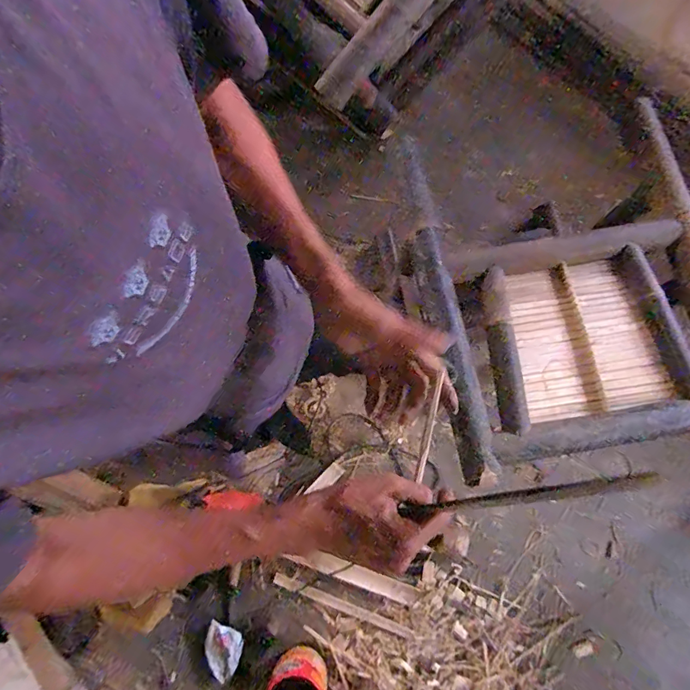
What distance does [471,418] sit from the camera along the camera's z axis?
2.667 ft

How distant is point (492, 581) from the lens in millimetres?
1147

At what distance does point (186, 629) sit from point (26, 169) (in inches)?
49.73

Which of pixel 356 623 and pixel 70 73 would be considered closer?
pixel 70 73

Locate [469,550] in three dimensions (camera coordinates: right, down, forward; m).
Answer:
(0.338, 0.558, 1.155)

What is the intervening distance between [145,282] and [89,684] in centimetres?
124.2

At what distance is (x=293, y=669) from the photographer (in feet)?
3.45

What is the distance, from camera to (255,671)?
1.06 metres

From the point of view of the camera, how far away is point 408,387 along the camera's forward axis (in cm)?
41.8

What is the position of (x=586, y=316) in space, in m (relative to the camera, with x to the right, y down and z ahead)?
(0.506, -0.060, 0.891)

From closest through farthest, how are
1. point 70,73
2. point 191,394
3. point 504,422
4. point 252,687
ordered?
point 70,73, point 191,394, point 504,422, point 252,687

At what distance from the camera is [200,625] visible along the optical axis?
1.10 m

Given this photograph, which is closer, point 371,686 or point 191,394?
point 191,394

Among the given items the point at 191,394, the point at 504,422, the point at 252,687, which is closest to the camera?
the point at 191,394

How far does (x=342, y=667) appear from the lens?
108.3 cm

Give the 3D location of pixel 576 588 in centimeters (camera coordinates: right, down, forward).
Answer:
(62.4, 65.8, 114.7)

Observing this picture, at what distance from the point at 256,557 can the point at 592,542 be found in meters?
0.92

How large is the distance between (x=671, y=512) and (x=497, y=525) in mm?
459

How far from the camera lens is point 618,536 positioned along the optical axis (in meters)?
1.16

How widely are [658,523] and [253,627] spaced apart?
111.3 cm

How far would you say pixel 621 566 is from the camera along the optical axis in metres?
1.15

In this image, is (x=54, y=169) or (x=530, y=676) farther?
(x=530, y=676)

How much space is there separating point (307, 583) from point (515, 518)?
600 mm
